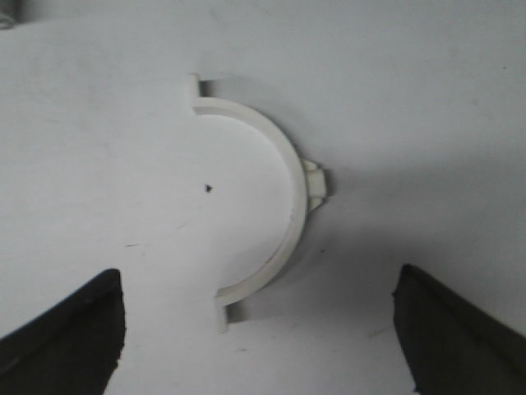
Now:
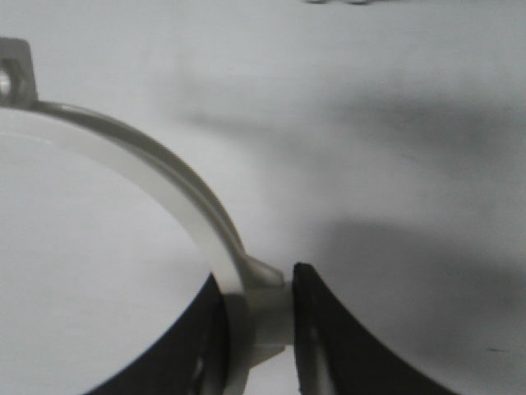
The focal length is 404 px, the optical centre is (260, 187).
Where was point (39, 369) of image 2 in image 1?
out of view
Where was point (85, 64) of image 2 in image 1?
out of view
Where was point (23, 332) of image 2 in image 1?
out of view
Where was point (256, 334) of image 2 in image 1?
on the gripper
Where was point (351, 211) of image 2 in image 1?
[23, 171]
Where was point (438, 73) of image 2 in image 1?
[59, 68]
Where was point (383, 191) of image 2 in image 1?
[42, 152]
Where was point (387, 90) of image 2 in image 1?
[29, 84]
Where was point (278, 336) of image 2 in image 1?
on the gripper
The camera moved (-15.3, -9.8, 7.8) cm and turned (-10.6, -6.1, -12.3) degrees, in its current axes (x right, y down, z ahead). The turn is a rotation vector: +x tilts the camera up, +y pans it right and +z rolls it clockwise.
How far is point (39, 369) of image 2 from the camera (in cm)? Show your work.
Match in image 1: out of view, so can't triangulate
Depth by eye ≈ 20.9 cm
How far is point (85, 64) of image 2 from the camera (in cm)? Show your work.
Match in image 1: out of view, so can't triangulate
Depth by eye ≈ 18.8 cm
